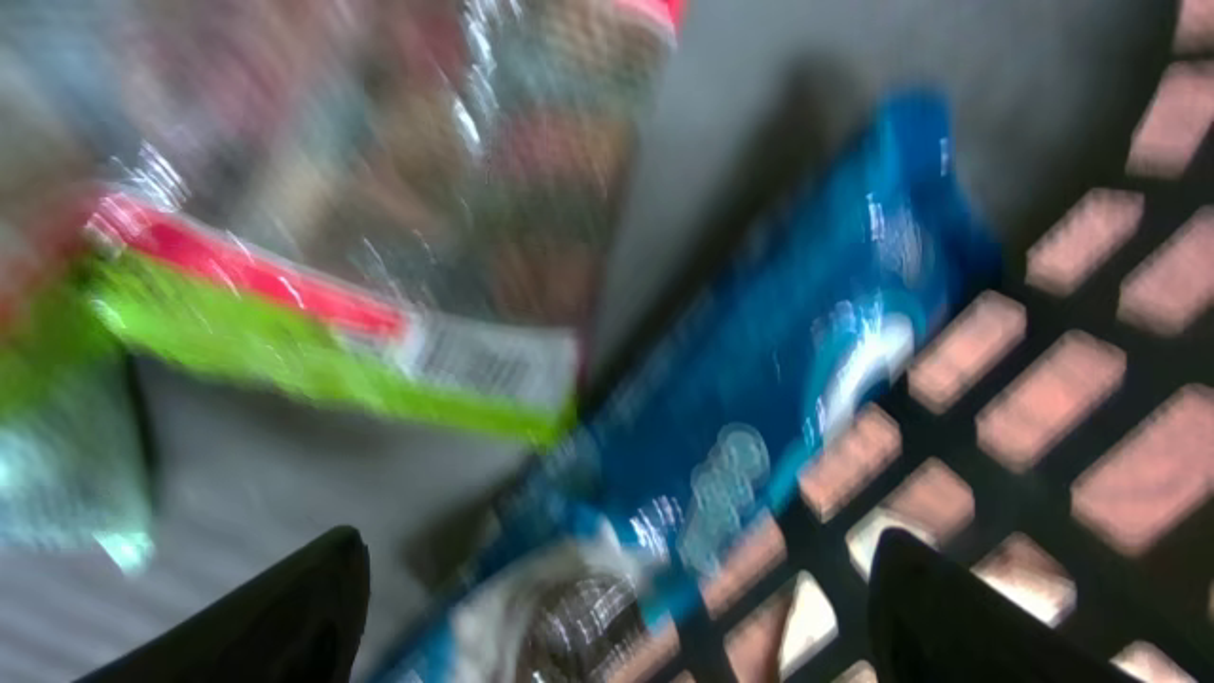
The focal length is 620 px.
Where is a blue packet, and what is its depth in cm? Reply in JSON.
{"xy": [865, 262], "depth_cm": 11.4}
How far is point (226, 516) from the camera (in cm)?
16.3
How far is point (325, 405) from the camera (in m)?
0.15
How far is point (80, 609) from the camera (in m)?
0.17
